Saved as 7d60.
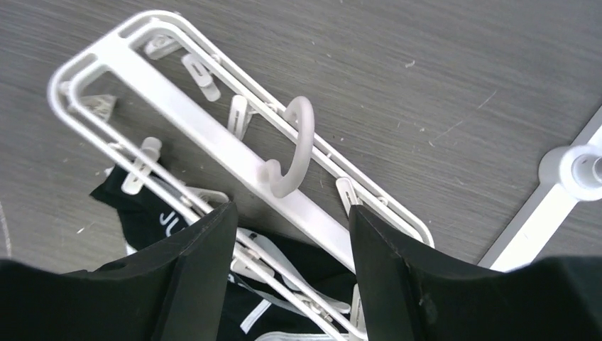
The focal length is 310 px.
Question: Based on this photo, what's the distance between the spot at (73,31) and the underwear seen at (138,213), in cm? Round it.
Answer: About 20 cm, straight-line.

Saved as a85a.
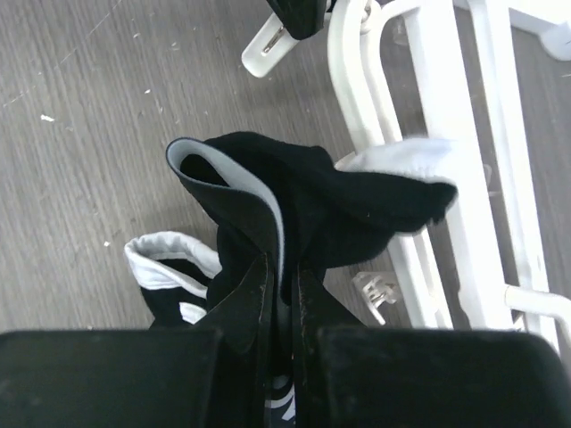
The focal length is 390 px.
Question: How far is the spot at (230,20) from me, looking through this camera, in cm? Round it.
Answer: 25 cm.

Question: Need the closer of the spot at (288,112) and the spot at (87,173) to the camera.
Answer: the spot at (87,173)

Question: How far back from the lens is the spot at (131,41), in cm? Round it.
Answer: I'd say 23 cm.

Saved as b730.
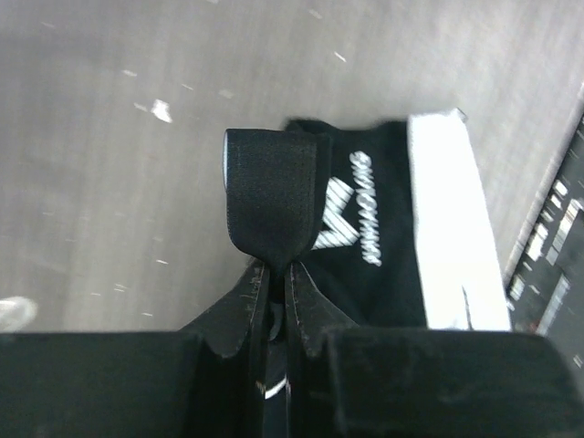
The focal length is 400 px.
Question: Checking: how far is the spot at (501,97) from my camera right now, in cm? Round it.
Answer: Looks like 18 cm.

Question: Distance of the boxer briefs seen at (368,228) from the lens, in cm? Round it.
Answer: The depth is 19 cm.

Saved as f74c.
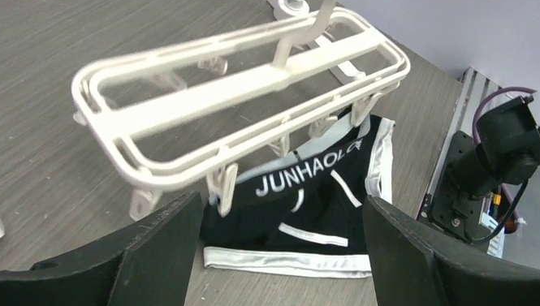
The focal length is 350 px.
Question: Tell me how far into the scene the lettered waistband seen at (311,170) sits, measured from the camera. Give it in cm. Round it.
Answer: 40 cm, roughly.

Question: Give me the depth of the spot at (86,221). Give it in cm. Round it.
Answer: Roughly 35 cm.

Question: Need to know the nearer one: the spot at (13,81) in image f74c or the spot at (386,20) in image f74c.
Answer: The spot at (13,81) in image f74c is in front.

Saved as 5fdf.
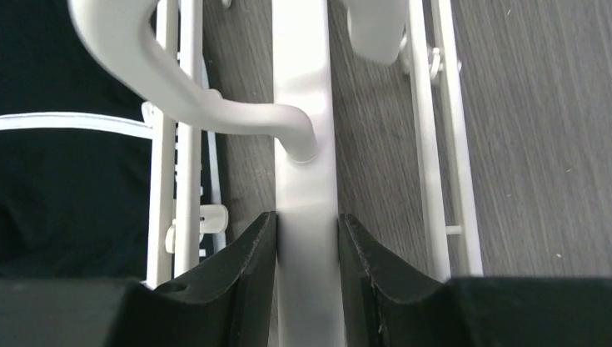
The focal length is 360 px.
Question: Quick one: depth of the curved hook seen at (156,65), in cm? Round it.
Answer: 7 cm from the camera.

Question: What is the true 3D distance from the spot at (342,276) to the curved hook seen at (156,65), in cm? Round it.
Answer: About 8 cm, straight-line.

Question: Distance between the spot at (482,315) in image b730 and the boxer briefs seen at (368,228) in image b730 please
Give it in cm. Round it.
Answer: Somewhere around 7 cm.

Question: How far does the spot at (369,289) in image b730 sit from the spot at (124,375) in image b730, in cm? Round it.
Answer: The distance is about 17 cm.

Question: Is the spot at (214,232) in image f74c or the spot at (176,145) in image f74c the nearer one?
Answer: The spot at (214,232) in image f74c is the nearer one.

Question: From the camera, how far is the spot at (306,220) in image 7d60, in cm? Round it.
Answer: 27 cm or so.

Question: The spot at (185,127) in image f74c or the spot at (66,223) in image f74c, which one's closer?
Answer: That would be the spot at (66,223) in image f74c.

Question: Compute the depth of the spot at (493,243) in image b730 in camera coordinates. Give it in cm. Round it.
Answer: 19 cm from the camera.

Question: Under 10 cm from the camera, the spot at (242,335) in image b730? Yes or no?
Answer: Yes

